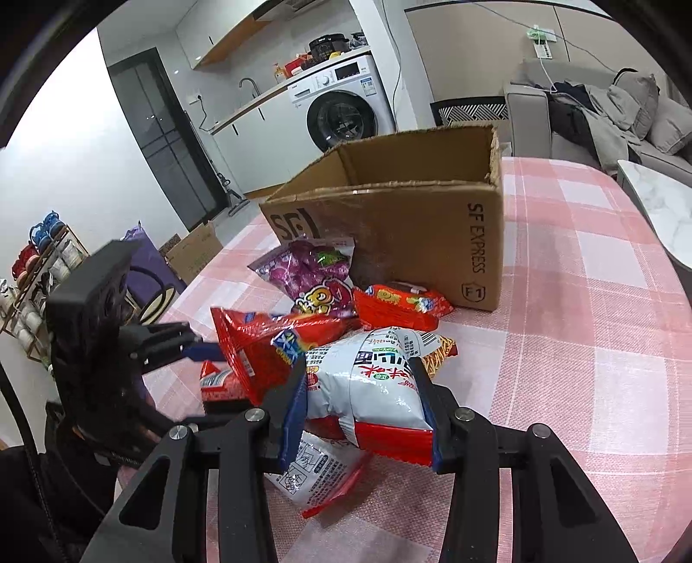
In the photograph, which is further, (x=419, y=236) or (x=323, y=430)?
(x=419, y=236)

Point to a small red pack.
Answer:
(398, 303)

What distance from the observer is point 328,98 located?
4.574 ft

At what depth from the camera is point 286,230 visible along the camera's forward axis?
253 millimetres

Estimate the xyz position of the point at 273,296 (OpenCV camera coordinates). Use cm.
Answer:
(-10.6, -0.5, 31.9)

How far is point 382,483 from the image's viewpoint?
0.465 feet

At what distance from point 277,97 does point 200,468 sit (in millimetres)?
2333

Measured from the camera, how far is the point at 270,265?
23.4 cm

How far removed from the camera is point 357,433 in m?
0.10

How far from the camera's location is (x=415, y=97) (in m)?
1.35

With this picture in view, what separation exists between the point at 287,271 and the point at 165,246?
1861 millimetres

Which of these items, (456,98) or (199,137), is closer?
(456,98)

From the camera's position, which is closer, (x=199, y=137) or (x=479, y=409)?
(x=479, y=409)

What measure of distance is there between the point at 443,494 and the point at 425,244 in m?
0.17

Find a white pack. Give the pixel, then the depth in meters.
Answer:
(312,477), 0.130 meters

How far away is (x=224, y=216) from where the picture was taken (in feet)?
8.68

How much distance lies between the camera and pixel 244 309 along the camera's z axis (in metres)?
0.32

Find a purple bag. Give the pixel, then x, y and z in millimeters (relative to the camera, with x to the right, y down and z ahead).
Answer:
(307, 269), at (-45, -27, 230)

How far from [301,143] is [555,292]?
221.0 cm

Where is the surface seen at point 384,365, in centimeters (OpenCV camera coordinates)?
(1.1, 2.7, 10.8)

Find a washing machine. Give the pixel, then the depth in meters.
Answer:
(342, 113), 1.508 meters
